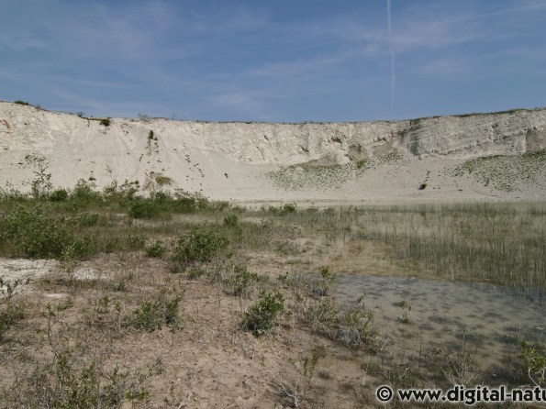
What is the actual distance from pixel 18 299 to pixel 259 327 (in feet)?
12.4

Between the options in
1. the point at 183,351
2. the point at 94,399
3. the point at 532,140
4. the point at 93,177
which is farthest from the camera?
the point at 532,140

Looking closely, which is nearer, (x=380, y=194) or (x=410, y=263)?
(x=410, y=263)

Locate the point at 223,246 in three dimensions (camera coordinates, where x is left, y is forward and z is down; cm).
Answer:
(138, 1080, 117)

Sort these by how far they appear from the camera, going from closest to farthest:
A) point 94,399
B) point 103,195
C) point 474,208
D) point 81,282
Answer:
point 94,399, point 81,282, point 474,208, point 103,195

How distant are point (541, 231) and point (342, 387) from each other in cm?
1404

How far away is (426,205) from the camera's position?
31.1 meters

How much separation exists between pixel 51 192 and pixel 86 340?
2904 centimetres

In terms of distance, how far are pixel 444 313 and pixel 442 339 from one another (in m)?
1.23

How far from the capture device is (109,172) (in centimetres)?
3948

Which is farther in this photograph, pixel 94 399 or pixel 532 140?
pixel 532 140

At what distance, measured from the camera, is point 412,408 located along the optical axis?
13.0ft

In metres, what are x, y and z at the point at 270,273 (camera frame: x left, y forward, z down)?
(0.07, 9.49, 1.71)

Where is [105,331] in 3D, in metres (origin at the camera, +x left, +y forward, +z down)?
(2.25, 5.19, 1.70)

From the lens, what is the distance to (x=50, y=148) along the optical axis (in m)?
38.3

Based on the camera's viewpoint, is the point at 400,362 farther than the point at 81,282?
No

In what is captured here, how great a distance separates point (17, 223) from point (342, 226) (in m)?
12.7

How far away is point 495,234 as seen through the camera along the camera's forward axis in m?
14.3

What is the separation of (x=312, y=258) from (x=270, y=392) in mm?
7752

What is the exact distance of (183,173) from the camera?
44008mm

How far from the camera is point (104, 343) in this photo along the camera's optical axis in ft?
15.9

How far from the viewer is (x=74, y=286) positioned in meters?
7.03

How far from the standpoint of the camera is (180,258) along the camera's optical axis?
9.62m
